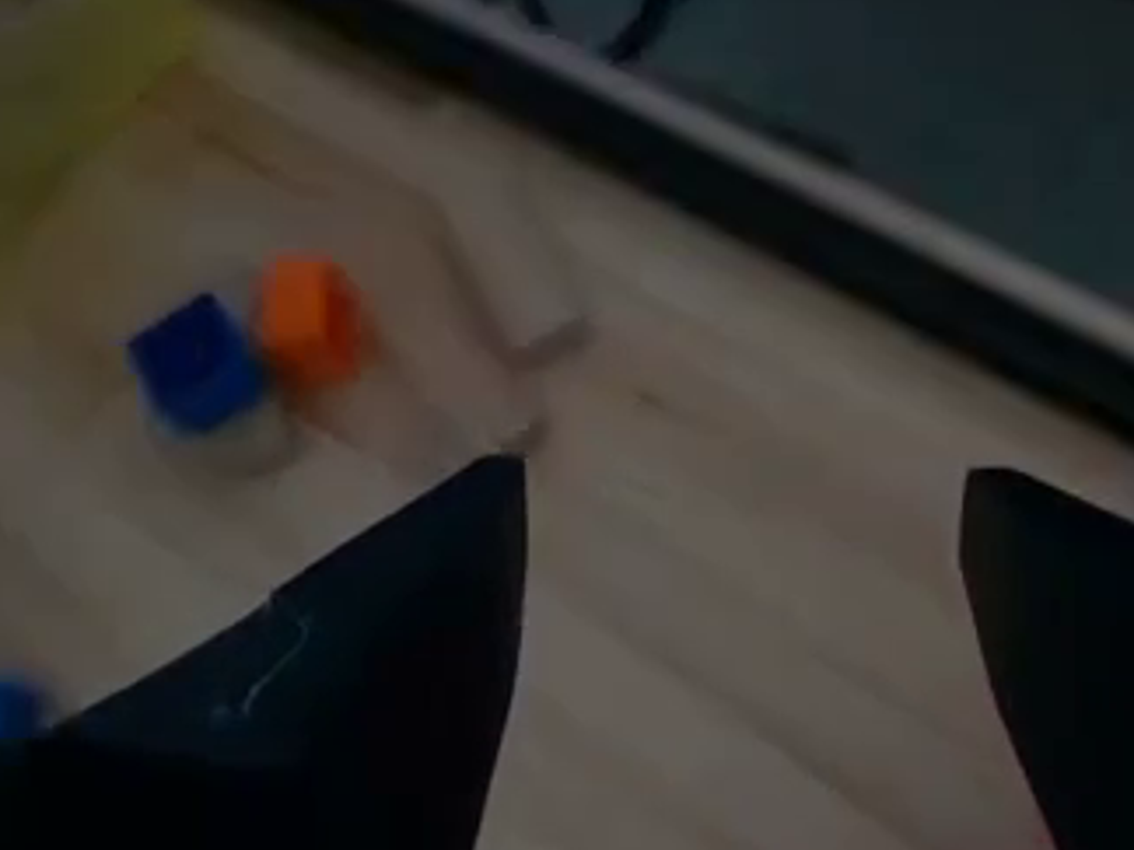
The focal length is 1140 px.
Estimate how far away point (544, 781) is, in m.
0.317
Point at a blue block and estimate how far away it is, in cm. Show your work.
Location: (194, 358)
Edge pixels: (166, 315), (227, 417)
Span in the image = sqrt((227 - 166)^2 + (417 - 315)^2) = 119 px
Real span: about 3.9 cm
Distance = focal length * real span / span in the image = 1140 * 3.9 / 119 = 37.4 cm
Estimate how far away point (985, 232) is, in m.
1.368
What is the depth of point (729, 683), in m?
0.324
